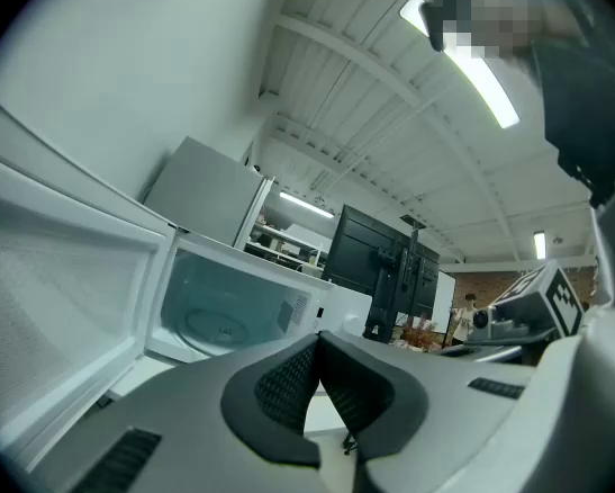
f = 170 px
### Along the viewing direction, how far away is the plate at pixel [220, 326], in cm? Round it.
Approx. 42 cm

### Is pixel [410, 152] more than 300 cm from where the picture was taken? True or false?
False

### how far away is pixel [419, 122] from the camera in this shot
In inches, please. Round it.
Approx. 57 in

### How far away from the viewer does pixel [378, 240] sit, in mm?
Approx. 1320 mm

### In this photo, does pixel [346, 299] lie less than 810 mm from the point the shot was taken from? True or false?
True

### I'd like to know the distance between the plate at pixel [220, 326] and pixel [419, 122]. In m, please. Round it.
Approx. 2.43 m

